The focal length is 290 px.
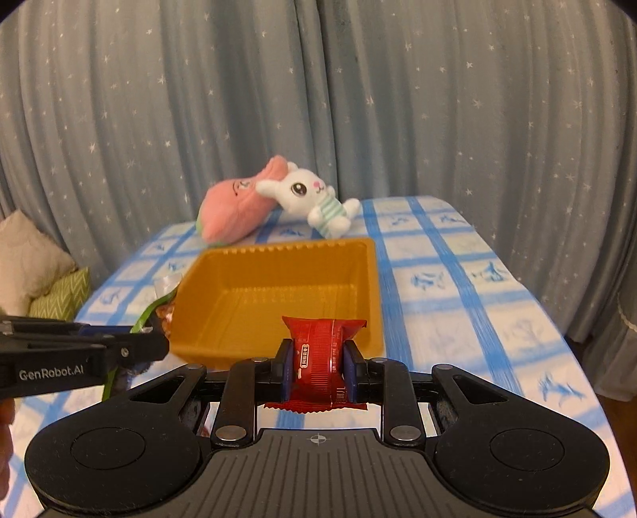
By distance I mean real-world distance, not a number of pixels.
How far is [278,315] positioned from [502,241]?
0.820 meters

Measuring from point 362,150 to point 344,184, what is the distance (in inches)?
4.32

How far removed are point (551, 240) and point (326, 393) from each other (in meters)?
1.115

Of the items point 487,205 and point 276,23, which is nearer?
point 276,23

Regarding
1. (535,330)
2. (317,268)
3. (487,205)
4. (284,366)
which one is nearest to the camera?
(284,366)

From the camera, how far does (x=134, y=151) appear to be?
2.412 ft

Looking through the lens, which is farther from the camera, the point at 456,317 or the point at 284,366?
the point at 456,317

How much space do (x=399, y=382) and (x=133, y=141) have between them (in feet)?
3.185

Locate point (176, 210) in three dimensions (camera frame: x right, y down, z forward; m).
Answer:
(-0.439, -0.201, 0.842)

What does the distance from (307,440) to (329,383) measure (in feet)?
0.220

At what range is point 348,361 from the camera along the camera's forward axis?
0.115m

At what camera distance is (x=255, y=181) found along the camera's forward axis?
570 millimetres

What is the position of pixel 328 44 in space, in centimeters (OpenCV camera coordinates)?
(2.7, -58.0, 58.5)

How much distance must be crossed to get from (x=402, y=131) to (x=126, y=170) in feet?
2.768

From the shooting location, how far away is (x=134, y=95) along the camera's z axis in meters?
0.632

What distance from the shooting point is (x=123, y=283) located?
21.60 inches

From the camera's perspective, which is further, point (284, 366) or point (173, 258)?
point (173, 258)

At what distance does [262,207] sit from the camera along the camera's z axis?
590 mm

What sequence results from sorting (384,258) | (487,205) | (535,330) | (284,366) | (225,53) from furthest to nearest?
(487,205) → (225,53) → (384,258) → (535,330) → (284,366)

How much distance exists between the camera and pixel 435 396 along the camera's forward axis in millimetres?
81

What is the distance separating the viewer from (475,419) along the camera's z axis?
0.186 ft

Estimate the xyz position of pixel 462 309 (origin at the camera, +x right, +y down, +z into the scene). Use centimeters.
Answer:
(19.6, 4.5, 36.7)

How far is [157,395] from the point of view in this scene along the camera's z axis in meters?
0.073
